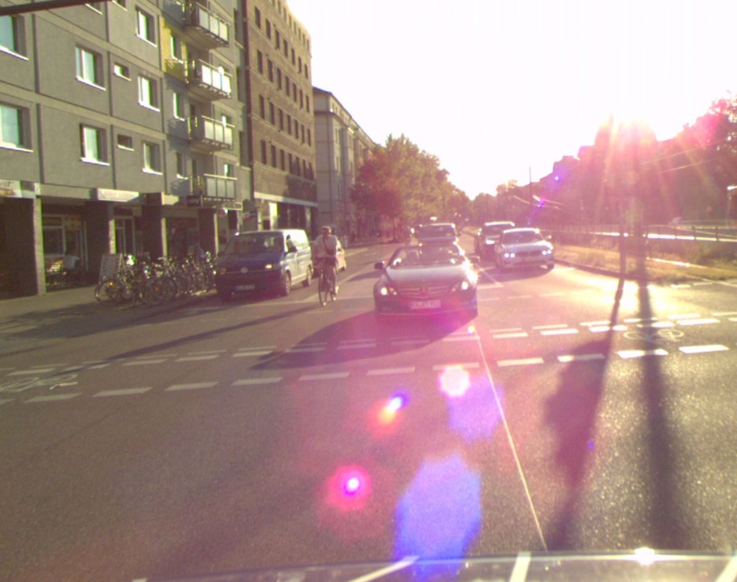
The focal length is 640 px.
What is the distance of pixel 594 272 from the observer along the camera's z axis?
1826 centimetres

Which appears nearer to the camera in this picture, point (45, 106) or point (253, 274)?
point (253, 274)

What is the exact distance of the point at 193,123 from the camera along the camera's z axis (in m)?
33.7

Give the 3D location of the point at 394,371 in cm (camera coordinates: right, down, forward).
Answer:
(40, 95, 799)

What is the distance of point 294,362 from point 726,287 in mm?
9843

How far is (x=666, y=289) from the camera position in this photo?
1369 centimetres

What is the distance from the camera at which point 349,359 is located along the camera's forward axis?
9026mm

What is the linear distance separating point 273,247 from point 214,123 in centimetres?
1665

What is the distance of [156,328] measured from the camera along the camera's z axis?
15.1 meters

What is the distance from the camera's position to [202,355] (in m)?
10.7

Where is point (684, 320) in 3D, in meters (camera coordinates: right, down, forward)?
(5.08, 0.52, 9.50)

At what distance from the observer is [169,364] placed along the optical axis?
10308 millimetres

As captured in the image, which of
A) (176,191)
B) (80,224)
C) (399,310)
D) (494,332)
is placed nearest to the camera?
(494,332)

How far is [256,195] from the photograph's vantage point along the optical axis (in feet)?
146

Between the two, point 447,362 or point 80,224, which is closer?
point 447,362

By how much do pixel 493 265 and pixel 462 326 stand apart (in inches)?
622

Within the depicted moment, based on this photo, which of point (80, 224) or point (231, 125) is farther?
point (231, 125)

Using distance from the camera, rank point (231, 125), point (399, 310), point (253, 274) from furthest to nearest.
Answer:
1. point (231, 125)
2. point (253, 274)
3. point (399, 310)

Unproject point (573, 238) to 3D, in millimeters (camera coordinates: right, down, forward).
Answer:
(13632, -3383, 40314)

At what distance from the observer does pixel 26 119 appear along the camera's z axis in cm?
2216

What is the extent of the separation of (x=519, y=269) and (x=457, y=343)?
1134 cm

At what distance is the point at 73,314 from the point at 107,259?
9.14 m

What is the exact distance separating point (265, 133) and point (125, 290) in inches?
1196
